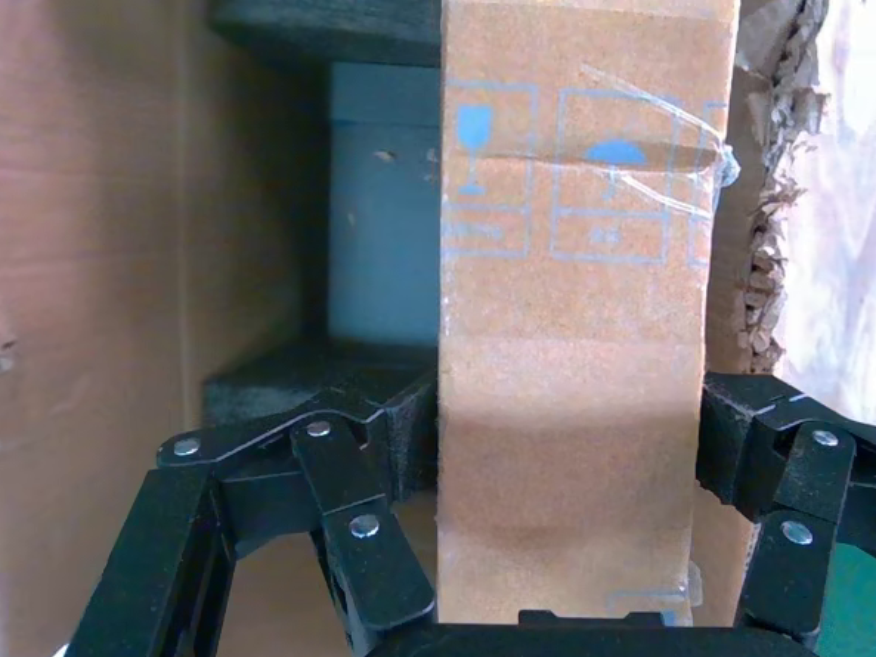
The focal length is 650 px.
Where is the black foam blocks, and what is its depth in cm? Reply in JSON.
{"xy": [319, 9], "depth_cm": 35.8}
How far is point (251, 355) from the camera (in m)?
0.436
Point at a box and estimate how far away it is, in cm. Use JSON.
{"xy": [576, 328], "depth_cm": 12.3}
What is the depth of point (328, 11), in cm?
35.8
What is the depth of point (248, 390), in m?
0.393
